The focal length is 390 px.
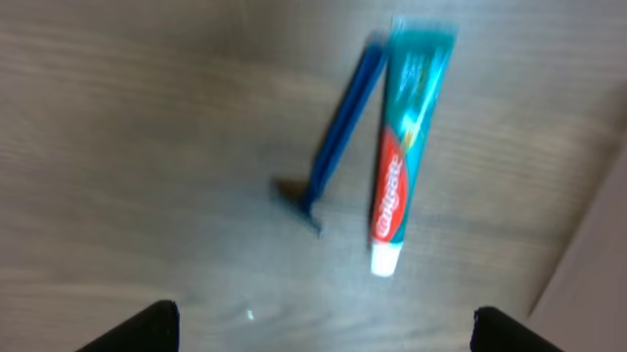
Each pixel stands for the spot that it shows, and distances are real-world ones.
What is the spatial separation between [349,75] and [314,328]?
18.0 centimetres

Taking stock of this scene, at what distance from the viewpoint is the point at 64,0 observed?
20.4cm

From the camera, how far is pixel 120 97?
22.1cm

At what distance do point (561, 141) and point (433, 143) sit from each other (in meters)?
0.08

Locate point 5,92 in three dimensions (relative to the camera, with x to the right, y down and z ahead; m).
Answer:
(-0.173, -0.047, 0.222)

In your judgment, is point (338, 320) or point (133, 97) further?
point (338, 320)

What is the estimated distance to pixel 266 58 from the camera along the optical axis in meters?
0.21

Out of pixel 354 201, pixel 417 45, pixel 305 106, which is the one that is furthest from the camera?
pixel 354 201

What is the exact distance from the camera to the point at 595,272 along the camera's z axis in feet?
0.72

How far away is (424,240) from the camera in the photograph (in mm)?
247

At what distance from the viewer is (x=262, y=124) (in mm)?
223

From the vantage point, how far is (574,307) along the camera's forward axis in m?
0.23

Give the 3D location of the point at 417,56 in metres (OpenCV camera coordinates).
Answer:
(0.053, -0.062, 0.197)

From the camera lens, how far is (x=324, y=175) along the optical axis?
22.8 cm

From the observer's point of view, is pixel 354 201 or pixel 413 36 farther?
pixel 354 201

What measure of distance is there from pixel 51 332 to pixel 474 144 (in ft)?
1.06

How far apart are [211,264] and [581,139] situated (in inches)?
9.62

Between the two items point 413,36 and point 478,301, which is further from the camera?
point 478,301

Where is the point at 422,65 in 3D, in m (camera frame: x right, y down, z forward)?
(0.057, -0.057, 0.197)

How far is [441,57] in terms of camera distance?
7.66 inches

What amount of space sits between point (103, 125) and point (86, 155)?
23mm

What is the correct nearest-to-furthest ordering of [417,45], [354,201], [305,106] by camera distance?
[417,45] → [305,106] → [354,201]

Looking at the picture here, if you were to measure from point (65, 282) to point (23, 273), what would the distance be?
0.093ft
